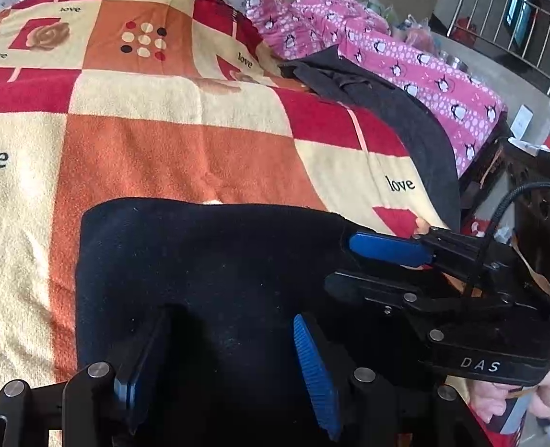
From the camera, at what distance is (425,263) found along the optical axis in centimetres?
18.6

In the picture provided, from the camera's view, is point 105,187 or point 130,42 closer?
point 105,187

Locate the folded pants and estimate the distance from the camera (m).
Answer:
(214, 278), 0.126 m

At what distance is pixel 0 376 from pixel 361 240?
0.753 ft

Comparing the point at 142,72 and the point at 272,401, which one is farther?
the point at 142,72

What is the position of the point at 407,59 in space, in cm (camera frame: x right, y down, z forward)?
(48.8, -58.0, 85.3)

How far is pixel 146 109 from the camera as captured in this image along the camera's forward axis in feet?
0.841

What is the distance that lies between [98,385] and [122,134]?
0.754 feet

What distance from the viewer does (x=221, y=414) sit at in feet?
0.307

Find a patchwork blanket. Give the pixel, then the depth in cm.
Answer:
[137,135], 23.8 cm

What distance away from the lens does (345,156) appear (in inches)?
15.30

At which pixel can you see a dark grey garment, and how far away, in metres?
(391,101), 0.694 metres

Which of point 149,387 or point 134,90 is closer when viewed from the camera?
point 149,387

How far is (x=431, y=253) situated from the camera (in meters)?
0.184

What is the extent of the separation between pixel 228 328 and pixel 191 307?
0.060 feet

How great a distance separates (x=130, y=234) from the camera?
0.407 ft

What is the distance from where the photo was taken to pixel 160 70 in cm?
51.5

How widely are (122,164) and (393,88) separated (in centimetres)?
78.8

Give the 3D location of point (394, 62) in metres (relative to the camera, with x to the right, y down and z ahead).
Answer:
(0.452, -0.582, 0.896)

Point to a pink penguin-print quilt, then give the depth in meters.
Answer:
[415, 63], 0.834 meters

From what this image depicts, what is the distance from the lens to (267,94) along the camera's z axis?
35.7cm
